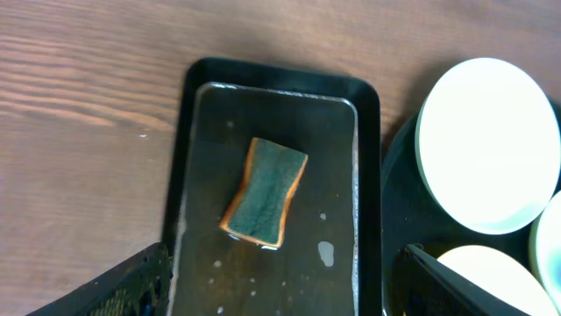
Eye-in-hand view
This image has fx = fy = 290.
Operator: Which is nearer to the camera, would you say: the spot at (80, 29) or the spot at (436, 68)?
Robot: spot at (80, 29)
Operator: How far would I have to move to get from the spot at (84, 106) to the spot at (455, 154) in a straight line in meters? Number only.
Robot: 0.380
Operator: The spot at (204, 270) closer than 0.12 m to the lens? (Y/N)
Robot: N
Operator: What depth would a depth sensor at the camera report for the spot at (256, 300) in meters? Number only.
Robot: 0.257
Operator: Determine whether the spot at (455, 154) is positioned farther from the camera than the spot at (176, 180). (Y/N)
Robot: Y
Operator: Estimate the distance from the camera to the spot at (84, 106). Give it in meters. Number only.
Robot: 0.265
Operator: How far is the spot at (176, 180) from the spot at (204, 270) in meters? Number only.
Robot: 0.085
